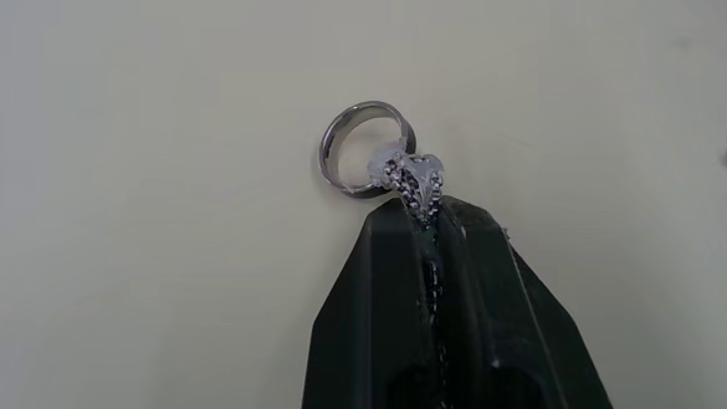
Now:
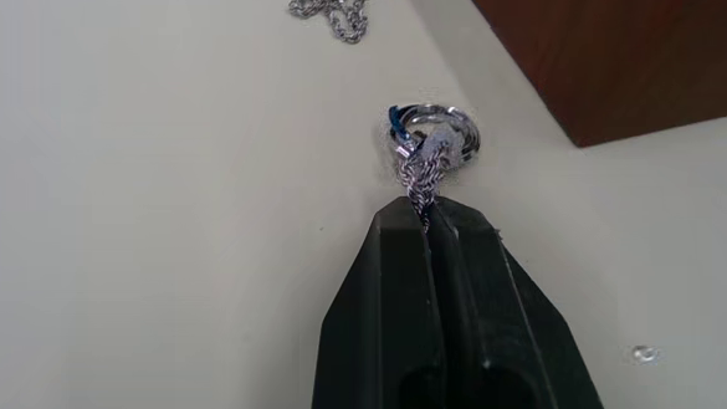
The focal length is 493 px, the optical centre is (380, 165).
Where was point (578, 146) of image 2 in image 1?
out of view
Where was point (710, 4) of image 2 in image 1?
out of view
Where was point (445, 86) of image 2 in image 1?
out of view
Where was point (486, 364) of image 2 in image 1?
on the gripper
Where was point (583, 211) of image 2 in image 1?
out of view
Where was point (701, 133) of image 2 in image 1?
out of view
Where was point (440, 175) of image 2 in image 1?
moved
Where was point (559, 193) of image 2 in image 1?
out of view
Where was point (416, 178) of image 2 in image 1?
moved
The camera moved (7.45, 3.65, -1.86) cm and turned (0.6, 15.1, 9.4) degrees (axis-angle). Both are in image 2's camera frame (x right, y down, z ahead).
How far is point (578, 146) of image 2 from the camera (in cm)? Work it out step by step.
In image 1: out of view, so can't triangulate
Estimated depth ≈ 12.6 cm
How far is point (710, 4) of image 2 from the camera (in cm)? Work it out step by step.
In image 1: out of view, so can't triangulate
Estimated depth ≈ 9.6 cm
